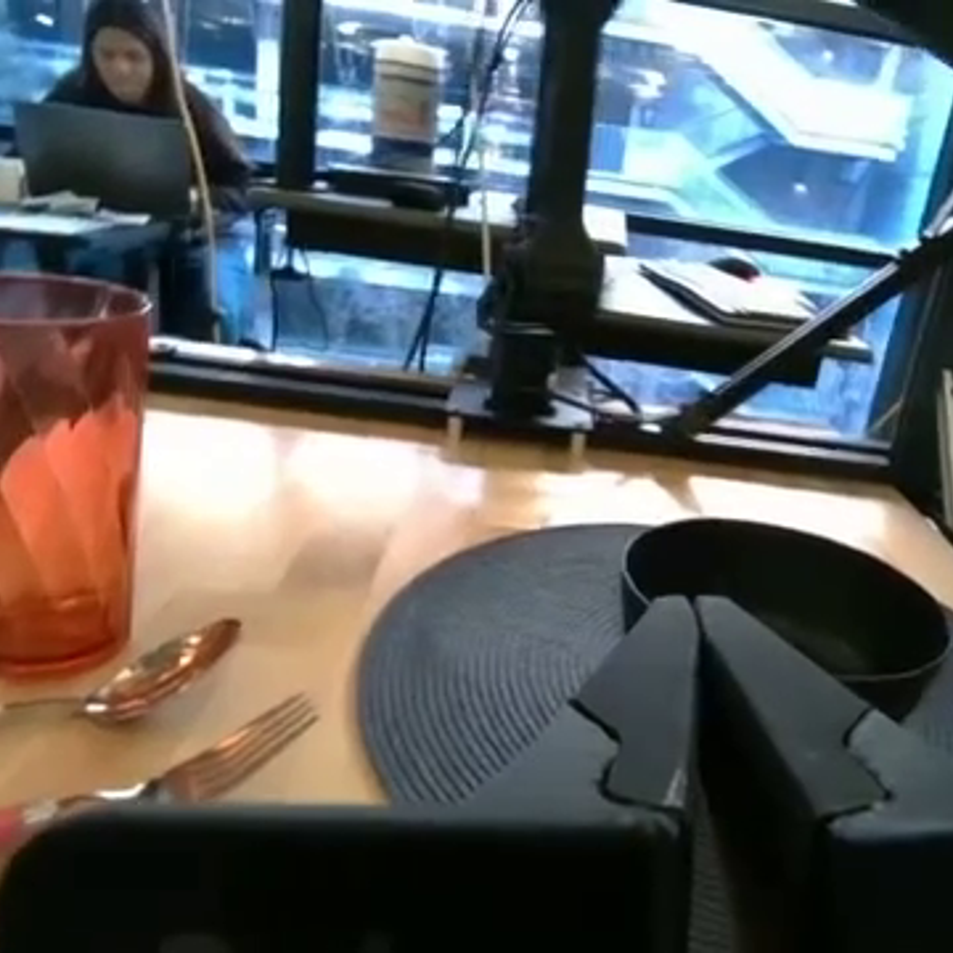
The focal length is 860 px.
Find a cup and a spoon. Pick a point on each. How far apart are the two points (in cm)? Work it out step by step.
Cup: pixel (14, 345), depth ≈ 31.3 cm
Spoon: pixel (168, 671), depth ≈ 35.9 cm
Difference in the image plane ≈ 13.5 cm
Depth difference = 35.9 - 31.3 = 4.6 cm
Total distance = √(difference in the image plane² + depth difference²) = √(13.5² + 4.6²) = 14.3 cm
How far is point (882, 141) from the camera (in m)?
3.296
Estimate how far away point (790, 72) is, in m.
3.203
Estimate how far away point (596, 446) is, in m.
0.778
